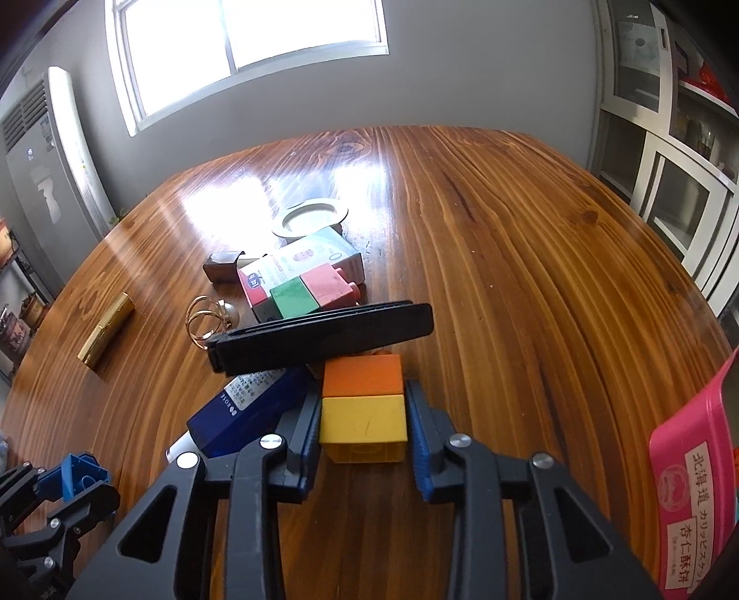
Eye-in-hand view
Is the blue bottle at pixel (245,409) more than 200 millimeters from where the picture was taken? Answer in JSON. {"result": false}
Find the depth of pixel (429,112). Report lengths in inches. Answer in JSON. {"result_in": 36}
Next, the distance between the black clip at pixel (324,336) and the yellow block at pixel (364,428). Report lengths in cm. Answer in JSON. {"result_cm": 4}
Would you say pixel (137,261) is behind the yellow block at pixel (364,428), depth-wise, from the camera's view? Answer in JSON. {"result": true}
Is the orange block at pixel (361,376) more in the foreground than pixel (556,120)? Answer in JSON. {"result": true}
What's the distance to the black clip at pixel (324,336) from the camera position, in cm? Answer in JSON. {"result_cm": 11}
